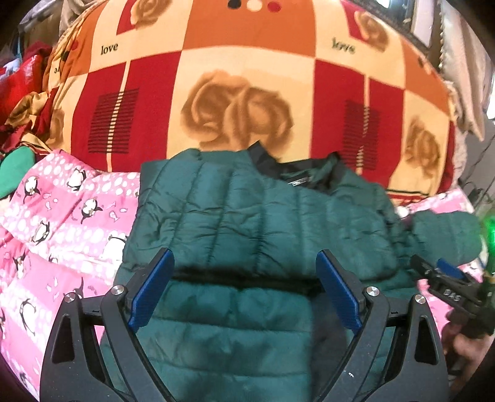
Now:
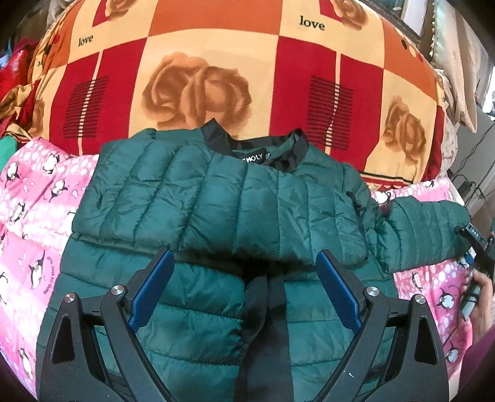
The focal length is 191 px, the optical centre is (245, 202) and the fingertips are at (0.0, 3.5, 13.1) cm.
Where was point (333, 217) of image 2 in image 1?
[369, 235]
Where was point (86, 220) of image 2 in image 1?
[142, 250]
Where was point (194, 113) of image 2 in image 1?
[238, 135]
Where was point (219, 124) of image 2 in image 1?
[263, 147]
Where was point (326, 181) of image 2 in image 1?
[361, 201]
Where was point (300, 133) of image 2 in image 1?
[338, 156]
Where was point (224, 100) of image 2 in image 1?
[268, 122]
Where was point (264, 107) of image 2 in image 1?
[305, 130]
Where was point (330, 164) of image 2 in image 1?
[364, 185]
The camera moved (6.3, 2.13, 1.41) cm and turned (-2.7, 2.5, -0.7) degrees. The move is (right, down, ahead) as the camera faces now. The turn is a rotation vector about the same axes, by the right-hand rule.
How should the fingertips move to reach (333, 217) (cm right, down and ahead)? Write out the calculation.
Match in image 1: (369, 235)
Lens distortion: too large to triangulate
Estimated depth ≈ 24.9 cm
Right of the camera ≈ 12.4 cm
Down from the camera ≈ 2.1 cm
From the fingertips = (right, down, depth) - fingertips = (12.4, 2.1, 24.9) - (0.0, 3.5, 13.1) = (12.4, -1.4, 11.8) cm
Between the fingers? no
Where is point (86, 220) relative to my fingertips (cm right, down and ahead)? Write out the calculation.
Match in image 1: (142, 250)
Lens distortion: too large to triangulate
Estimated depth ≈ 15.6 cm
Right of the camera ≈ -17.7 cm
Down from the camera ≈ 1.9 cm
From the fingertips = (right, down, depth) - fingertips = (-17.7, 1.9, 15.6) - (0.0, 3.5, 13.1) = (-17.7, -1.6, 2.5) cm
Between the fingers? no
